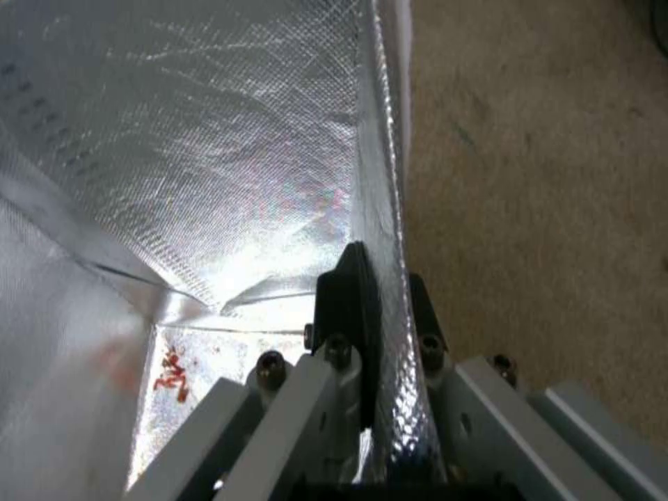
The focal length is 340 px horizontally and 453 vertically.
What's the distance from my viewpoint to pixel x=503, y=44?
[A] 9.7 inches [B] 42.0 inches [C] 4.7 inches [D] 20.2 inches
[D]
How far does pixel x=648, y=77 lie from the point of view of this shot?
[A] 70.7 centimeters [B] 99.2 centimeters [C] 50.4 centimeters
[C]
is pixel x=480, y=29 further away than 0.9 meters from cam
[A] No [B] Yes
[A]
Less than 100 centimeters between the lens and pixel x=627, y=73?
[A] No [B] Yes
[B]
